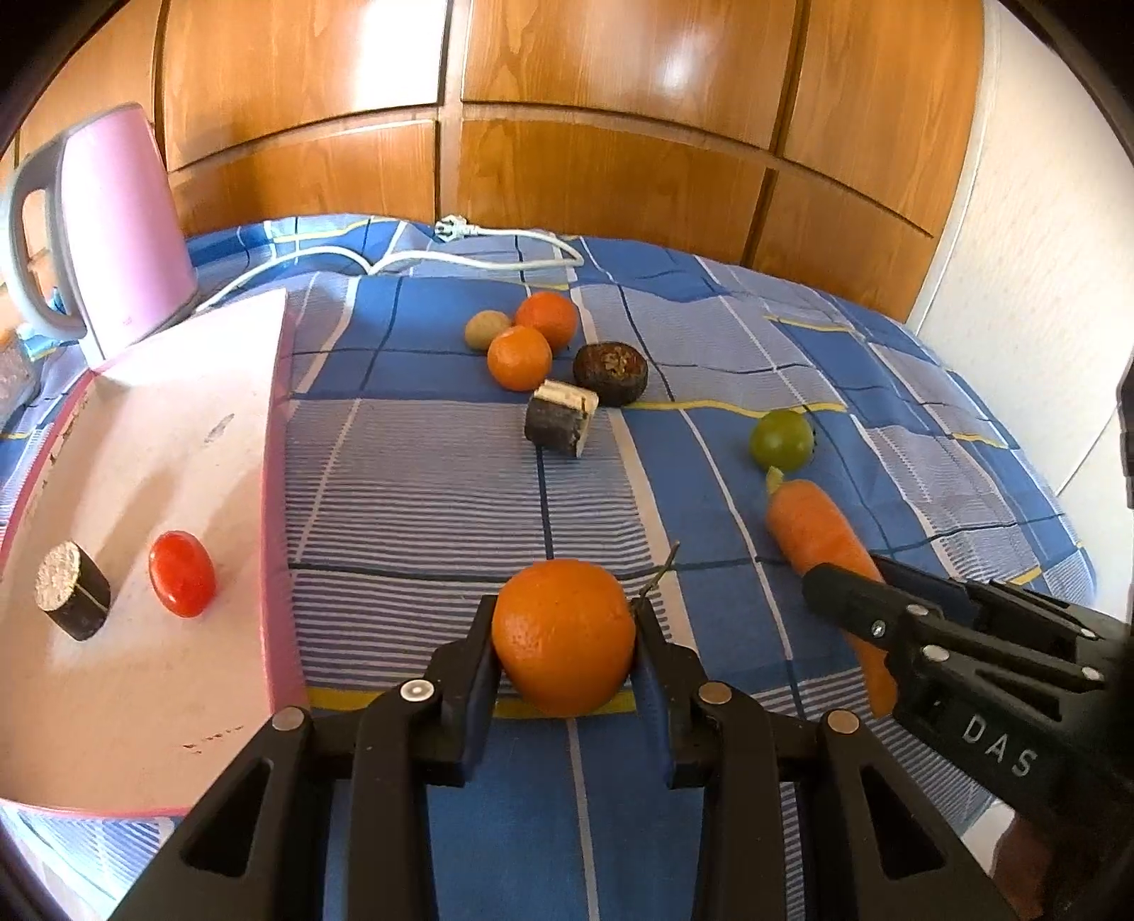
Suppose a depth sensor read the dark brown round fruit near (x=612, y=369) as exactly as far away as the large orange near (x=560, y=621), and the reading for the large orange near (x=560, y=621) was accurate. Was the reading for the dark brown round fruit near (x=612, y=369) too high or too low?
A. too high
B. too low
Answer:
B. too low
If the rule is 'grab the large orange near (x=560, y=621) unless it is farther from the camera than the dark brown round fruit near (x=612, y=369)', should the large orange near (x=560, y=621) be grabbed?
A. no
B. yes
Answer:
B. yes
